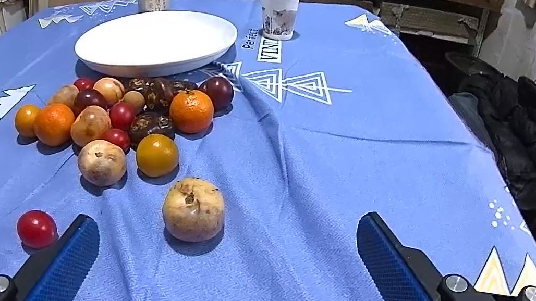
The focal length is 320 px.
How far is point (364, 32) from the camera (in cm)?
59.8
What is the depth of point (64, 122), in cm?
30.1
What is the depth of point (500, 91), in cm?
88.5
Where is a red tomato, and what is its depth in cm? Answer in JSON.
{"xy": [35, 228], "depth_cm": 19.9}
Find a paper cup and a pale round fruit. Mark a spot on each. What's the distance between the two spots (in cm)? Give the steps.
Paper cup: at (279, 13), depth ≈ 52.2 cm
Pale round fruit: at (193, 209), depth ≈ 21.2 cm
Gap across the image ≈ 27.3 cm
Depth gap = 52.2 − 21.2 = 31.0 cm
Straight-line distance = √(gap across the image² + depth gap²) = √(27.3² + 31.0²) = 41.3 cm
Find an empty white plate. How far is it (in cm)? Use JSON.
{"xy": [155, 41], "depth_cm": 53.0}
